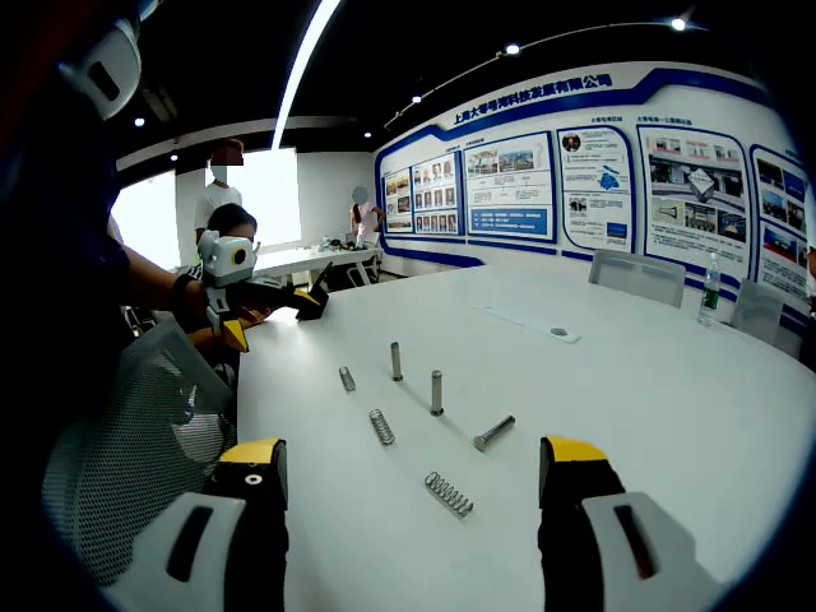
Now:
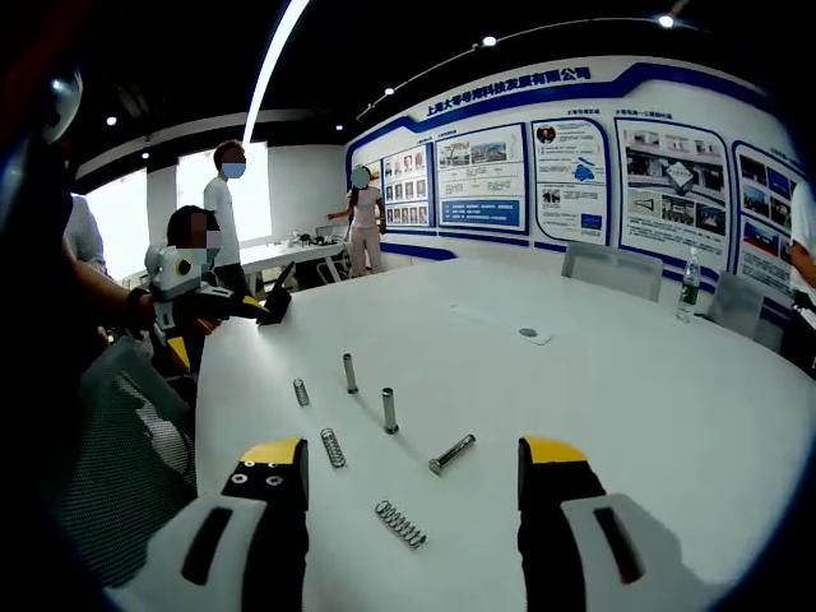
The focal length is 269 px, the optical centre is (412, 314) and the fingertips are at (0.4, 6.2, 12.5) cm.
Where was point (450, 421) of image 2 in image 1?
[490, 406]
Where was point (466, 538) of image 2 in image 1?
[509, 508]
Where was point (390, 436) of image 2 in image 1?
[436, 418]
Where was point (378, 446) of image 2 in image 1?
[424, 427]
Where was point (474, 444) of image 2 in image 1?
[513, 425]
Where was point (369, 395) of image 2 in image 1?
[412, 383]
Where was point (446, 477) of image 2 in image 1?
[490, 454]
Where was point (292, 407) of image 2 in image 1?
[338, 392]
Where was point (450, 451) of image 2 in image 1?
[494, 430]
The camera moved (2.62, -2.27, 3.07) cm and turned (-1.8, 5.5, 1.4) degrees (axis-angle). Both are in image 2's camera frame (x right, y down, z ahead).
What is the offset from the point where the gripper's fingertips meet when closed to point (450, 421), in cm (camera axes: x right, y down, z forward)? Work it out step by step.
Match in image 1: (490, 406)
Lens distortion: small
With the camera's turn undone = (490, 406) rotated by (1.8, -5.5, -1.4) degrees = (464, 393)
Parallax in y = 393 - 421 = -28 px
Pixels from centre = 393 - 314 = 79 px
Depth = (focal length × move down - pixels from centre × move ahead) / parallax = (269 × (-2.27) - 79 × 3.07) / (-28) = (-610.63 - 242.53) / (-28) = -853.16 / (-28) = 30.5 cm
Right of the camera ≈ 4.6 cm
Down from the camera ≈ 12.9 cm
Offset = (right, down, depth) - fingertips = (4.6, 12.9, 30.5) - (0.4, 6.2, 12.5) = (4.2, 6.7, 18.0) cm
Between the fingers? no
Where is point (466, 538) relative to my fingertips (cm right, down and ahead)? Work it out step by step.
Match in image 1: (509, 508)
Lens distortion: too large to triangulate
Estimated depth ≈ 15.9 cm
Right of the camera ≈ 4.3 cm
Down from the camera ≈ 18.3 cm
Offset = (right, down, depth) - fingertips = (4.3, 18.3, 15.9) - (0.4, 6.2, 12.5) = (3.9, 12.1, 3.4) cm
Between the fingers? no
